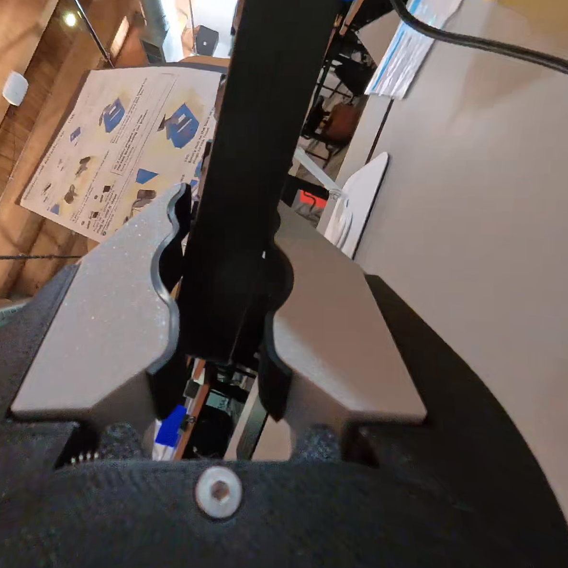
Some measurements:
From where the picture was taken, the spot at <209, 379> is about 1819 mm away.
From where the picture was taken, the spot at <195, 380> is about 1881 mm away.
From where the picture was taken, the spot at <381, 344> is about 81 mm away.
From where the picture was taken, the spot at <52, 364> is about 68 mm away.
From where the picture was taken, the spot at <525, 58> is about 208 mm away.
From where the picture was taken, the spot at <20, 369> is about 66 mm away.
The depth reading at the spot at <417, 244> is 345 mm.
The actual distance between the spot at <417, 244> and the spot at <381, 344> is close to 283 mm.
